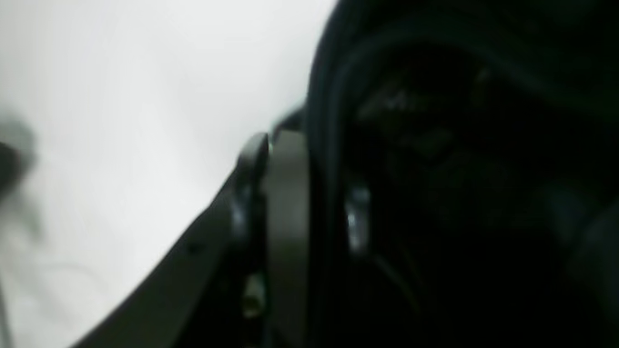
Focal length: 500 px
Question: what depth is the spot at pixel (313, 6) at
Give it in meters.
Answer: Along the camera's viewing axis, the spot at pixel (313, 6) is 0.227 meters out.

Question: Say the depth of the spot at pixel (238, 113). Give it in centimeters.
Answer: From the lens, the spot at pixel (238, 113) is about 24.6 centimeters away.

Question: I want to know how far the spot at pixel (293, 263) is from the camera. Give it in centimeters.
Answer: In camera coordinates, the spot at pixel (293, 263) has a depth of 9.2 centimeters.

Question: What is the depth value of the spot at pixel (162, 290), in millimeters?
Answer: Seen from the camera, the spot at pixel (162, 290) lies at a depth of 73 millimeters.

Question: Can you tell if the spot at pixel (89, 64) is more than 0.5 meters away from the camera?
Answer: no

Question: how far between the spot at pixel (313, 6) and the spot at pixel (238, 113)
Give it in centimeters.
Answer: The distance from the spot at pixel (313, 6) to the spot at pixel (238, 113) is 6.0 centimeters.

